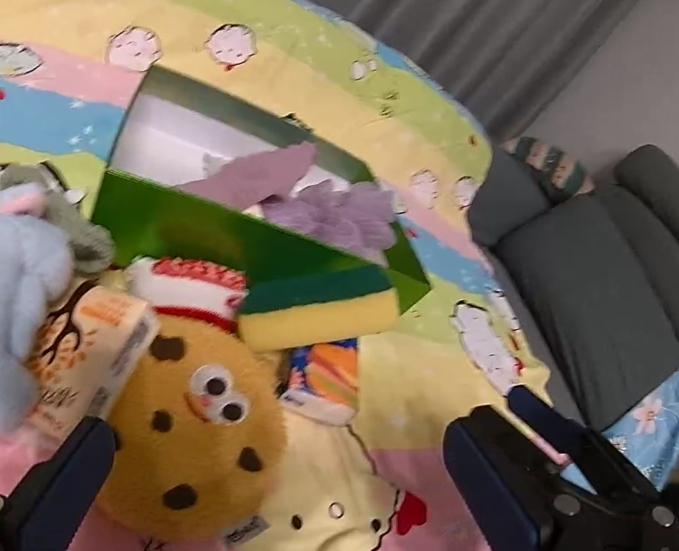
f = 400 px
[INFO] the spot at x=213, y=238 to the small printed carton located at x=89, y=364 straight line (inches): 4.8
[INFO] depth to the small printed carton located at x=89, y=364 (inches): 5.3
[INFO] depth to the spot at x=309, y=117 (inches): 23.9
